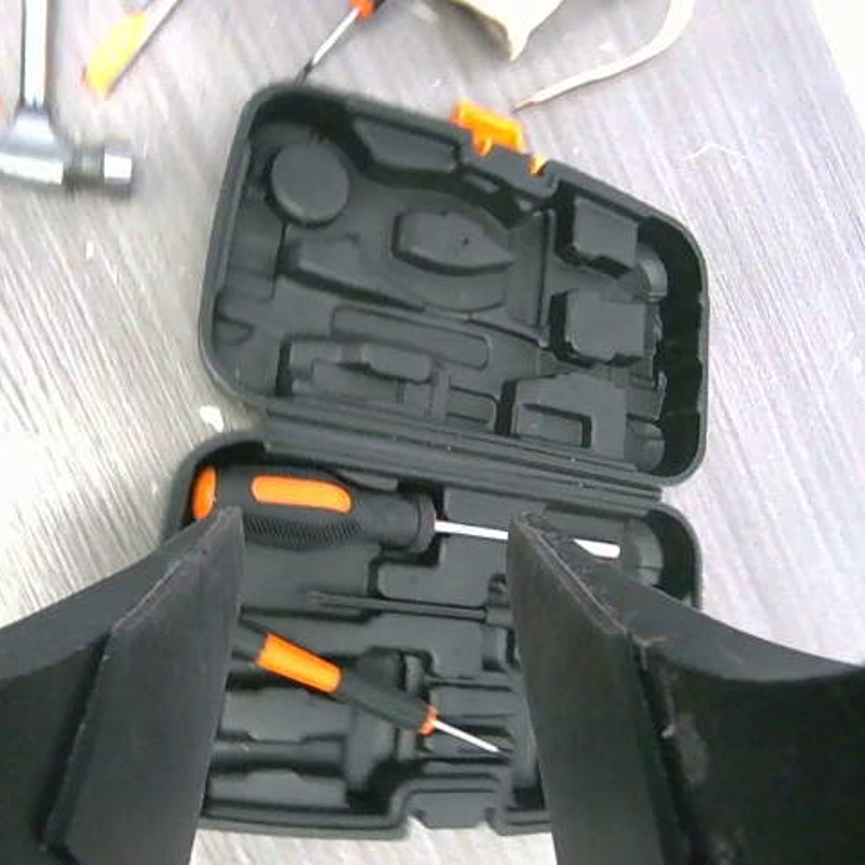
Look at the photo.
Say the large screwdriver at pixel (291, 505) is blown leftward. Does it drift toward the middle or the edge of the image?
the edge

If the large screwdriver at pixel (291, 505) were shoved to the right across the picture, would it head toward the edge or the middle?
the middle

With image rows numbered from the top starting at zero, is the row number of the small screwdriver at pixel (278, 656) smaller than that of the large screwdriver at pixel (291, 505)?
no

